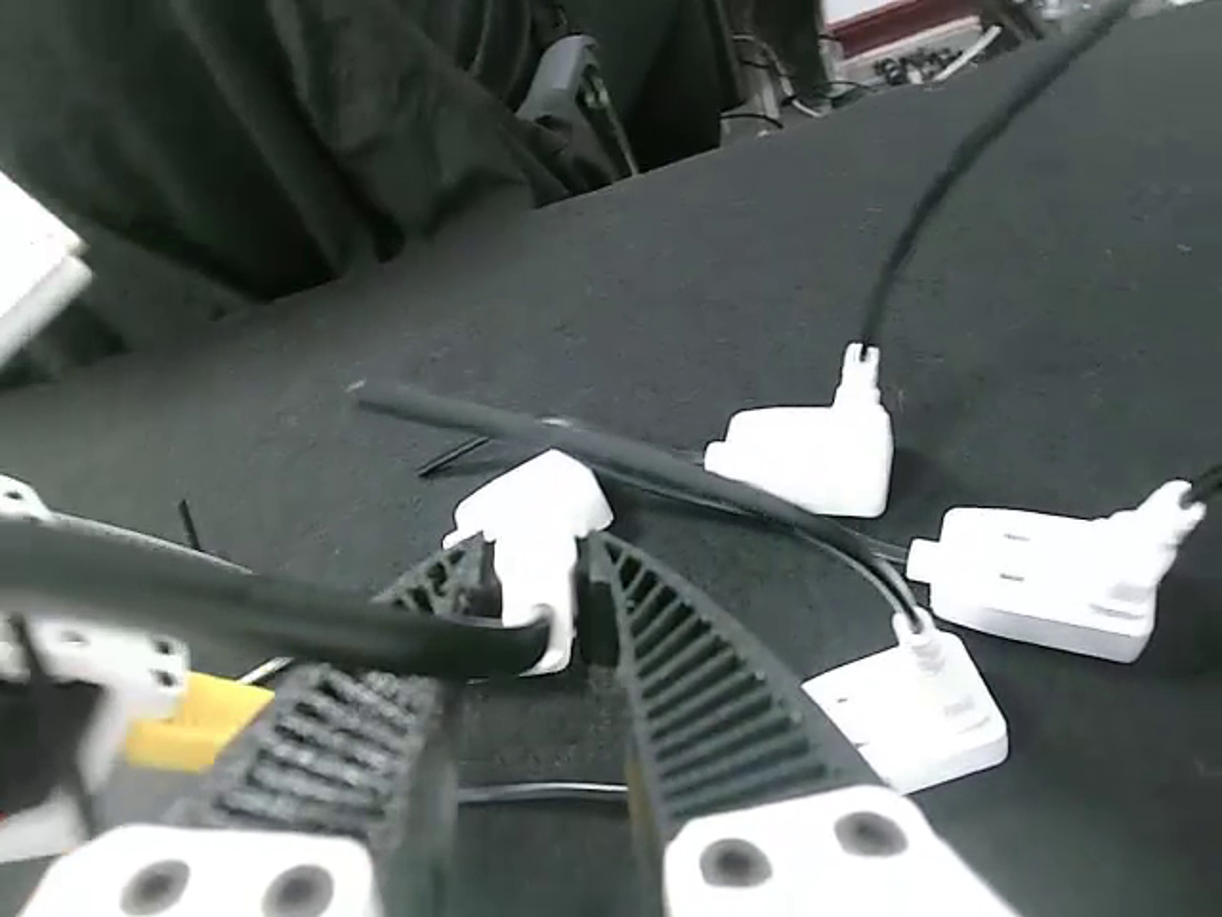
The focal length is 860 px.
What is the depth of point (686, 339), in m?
0.33
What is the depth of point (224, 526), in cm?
37.9
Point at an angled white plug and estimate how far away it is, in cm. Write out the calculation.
Position in the image: (814, 453)
Endpoints: (728, 429), (890, 429)
Apparent size = 890 − 728 = 162 px
Physical size ≈ 5.0 cm
Depth = focal length × physical size ÷ apparent size = 860 × 5.0 ÷ 162 = 26.5 cm
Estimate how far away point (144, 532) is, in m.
0.40
